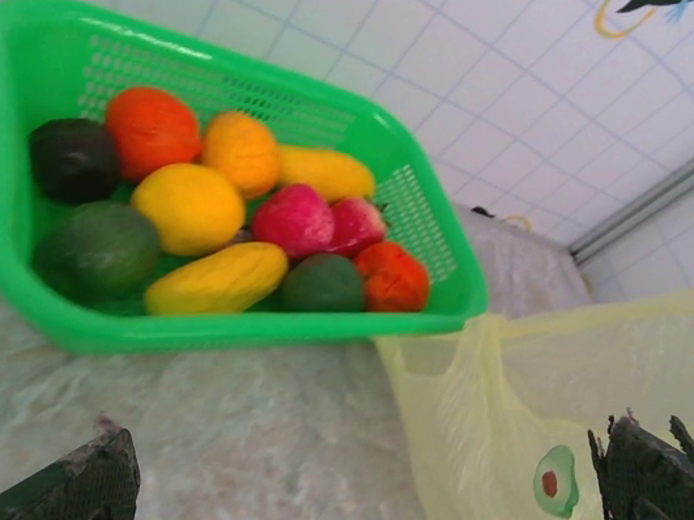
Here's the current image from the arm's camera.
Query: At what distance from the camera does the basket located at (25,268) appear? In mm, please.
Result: Estimated at 245 mm.
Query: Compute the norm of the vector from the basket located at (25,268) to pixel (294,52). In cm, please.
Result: I get 37.2 cm.
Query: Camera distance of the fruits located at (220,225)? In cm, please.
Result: Its depth is about 38.8 cm.
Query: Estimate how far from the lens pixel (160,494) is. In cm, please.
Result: Close to 30.7 cm.
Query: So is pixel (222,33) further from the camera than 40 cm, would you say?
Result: yes
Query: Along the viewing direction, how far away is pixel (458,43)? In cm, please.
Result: Depth: 55.1 cm.
